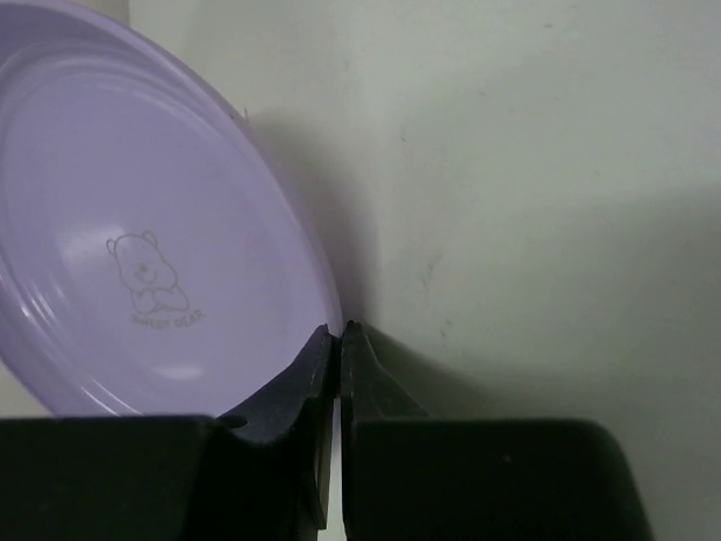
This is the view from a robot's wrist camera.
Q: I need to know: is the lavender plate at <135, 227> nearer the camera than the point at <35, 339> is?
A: yes
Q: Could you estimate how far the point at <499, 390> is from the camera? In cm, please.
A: 11.2 cm
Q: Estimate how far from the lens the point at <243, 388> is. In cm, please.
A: 18.1 cm
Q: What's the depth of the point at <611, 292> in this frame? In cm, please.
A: 9.1 cm
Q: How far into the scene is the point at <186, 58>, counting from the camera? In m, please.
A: 0.283 m
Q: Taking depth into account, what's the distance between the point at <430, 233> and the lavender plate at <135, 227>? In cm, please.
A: 11.7 cm
